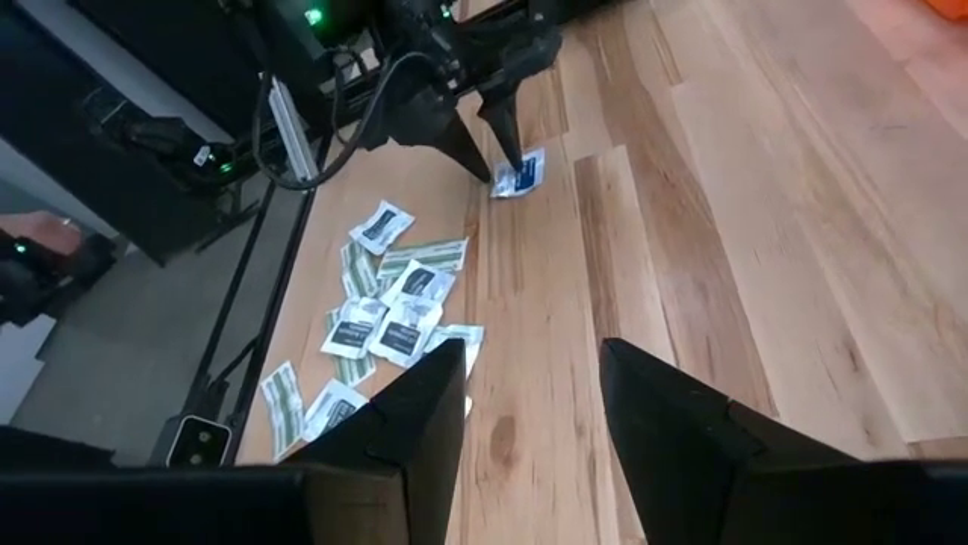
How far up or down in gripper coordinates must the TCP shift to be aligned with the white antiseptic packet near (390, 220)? down: 2.6 inches
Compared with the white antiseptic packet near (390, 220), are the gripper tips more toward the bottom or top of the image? bottom
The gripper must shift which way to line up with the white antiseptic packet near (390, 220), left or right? left
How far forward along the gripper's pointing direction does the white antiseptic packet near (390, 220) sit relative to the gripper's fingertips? about 14.7 inches
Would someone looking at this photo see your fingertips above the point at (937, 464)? yes
